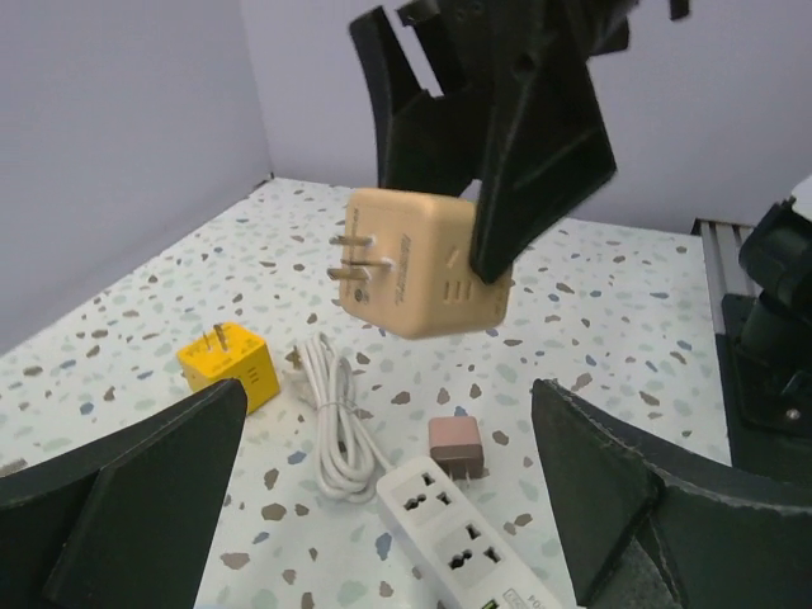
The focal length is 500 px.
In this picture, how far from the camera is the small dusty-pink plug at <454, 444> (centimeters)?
38.4cm
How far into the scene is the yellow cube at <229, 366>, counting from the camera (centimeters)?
41.4cm
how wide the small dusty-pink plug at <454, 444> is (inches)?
1.6in
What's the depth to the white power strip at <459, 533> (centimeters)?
32.3cm
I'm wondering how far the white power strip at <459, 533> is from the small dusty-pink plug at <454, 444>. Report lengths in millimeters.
74mm
